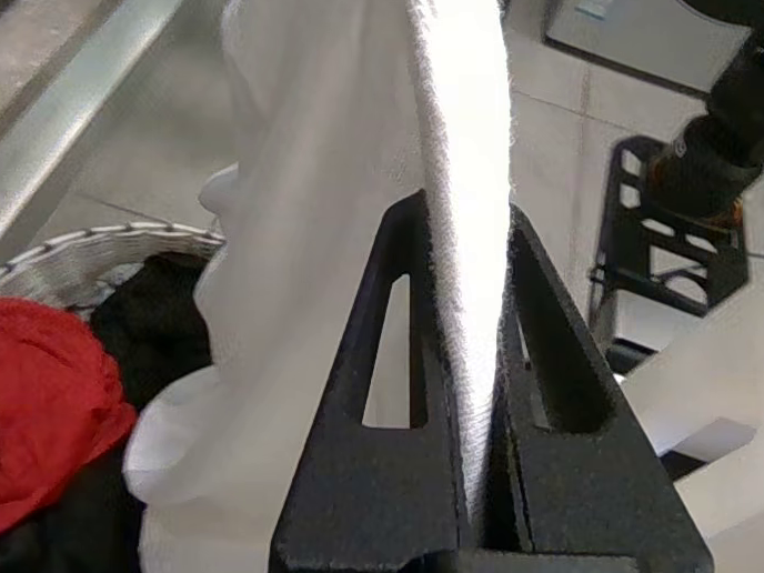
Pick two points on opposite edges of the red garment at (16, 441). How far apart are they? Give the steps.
Physical size ≈ 18.3 cm
Opposite edges: (9, 527), (28, 301)
Size in the image = √((28 − 9)² + (527 − 301)²) = 227 px
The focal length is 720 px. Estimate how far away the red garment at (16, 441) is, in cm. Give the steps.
Distance = focal length × physical size ÷ size in the image = 720 × 18.3 ÷ 227 = 58.0 cm
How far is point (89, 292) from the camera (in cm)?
76.1
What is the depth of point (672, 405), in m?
0.48
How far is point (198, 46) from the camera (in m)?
1.36
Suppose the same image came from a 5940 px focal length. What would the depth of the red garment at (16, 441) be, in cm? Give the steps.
Distance = focal length × physical size ÷ size in the image = 5940 × 18.3 ÷ 227 = 478.9 cm
